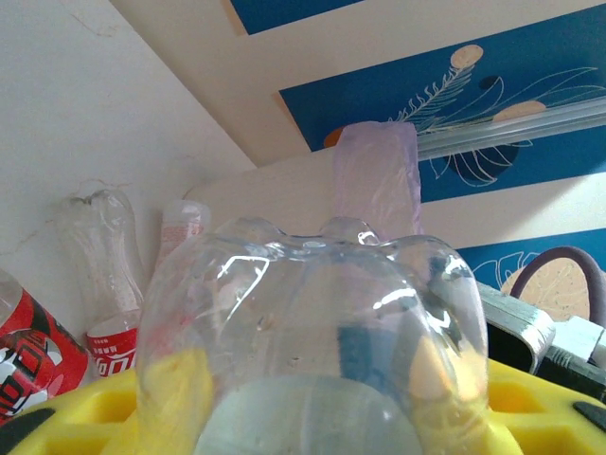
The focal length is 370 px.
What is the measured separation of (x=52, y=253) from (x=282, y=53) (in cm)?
41.3

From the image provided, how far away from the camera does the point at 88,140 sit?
36.6cm

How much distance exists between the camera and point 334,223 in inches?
15.91

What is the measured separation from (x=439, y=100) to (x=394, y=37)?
7.79 inches

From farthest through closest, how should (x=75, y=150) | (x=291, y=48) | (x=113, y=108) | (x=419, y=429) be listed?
1. (x=291, y=48)
2. (x=113, y=108)
3. (x=75, y=150)
4. (x=419, y=429)

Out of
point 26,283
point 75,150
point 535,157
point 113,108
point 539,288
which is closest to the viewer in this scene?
point 26,283

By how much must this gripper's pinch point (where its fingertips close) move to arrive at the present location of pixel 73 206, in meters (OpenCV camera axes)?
(-0.192, -0.052, 0.212)

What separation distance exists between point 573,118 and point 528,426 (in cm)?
86.4

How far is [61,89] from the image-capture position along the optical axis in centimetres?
34.3

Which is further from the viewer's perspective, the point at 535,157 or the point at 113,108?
the point at 535,157

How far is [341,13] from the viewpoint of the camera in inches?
19.49

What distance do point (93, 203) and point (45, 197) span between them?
0.04 metres

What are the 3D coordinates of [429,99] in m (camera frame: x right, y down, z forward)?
(0.233, -0.236, 0.686)

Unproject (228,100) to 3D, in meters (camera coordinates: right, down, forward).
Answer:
(-0.129, -0.218, 0.642)

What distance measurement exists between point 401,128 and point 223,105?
0.35 m

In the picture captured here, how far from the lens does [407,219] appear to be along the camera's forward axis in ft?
1.25

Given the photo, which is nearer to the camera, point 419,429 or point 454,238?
point 419,429

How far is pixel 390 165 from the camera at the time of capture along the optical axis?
1.335ft

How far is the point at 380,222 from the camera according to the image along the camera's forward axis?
0.39 meters

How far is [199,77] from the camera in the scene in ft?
1.91

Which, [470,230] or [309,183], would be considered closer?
[309,183]

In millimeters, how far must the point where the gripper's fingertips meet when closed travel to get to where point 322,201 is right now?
337

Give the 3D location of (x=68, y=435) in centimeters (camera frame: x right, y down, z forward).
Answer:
(-3.6, 3.2, 5.6)

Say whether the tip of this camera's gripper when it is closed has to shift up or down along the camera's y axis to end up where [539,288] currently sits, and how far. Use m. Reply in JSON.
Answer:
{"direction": "down", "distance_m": 0.077}

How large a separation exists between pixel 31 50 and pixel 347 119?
0.52 m

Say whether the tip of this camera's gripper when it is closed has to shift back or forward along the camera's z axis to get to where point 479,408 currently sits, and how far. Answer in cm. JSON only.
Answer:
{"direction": "back", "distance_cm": 3.3}

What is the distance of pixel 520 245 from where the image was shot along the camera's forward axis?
731 millimetres
